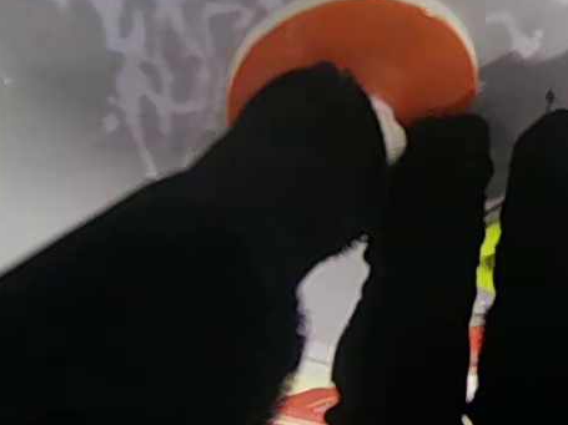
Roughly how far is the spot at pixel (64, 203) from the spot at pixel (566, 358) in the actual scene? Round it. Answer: 10 cm
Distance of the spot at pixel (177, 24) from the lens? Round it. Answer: 11 cm
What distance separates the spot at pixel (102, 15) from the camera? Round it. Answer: 11 cm
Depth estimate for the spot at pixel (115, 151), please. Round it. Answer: 13 cm
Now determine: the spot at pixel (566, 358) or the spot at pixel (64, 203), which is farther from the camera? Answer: the spot at pixel (64, 203)
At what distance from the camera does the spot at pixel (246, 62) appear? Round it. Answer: 11 cm
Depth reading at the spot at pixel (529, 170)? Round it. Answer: 11 cm
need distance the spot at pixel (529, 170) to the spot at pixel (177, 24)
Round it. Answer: 6 cm
